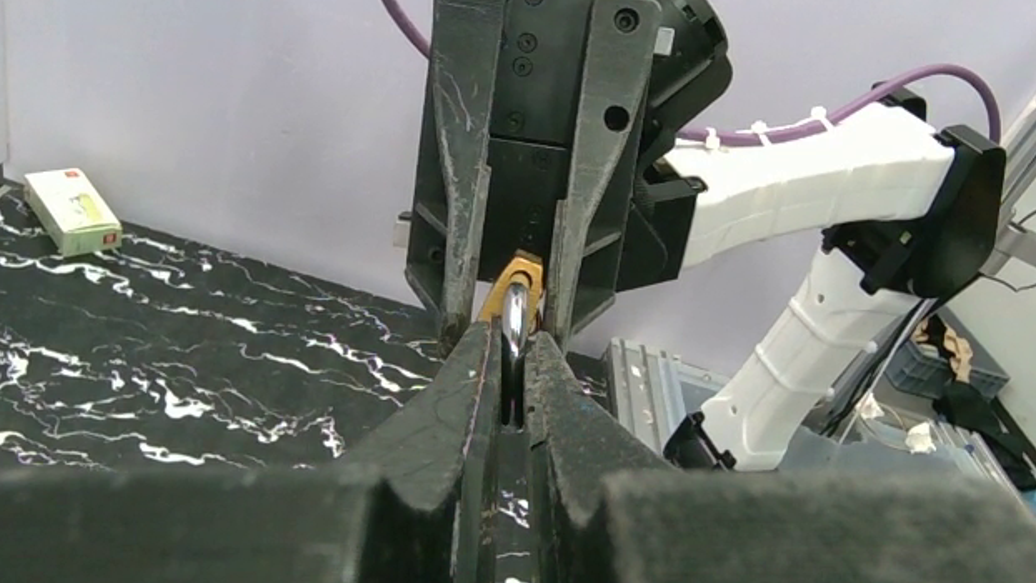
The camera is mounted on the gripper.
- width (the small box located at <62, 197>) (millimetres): 61
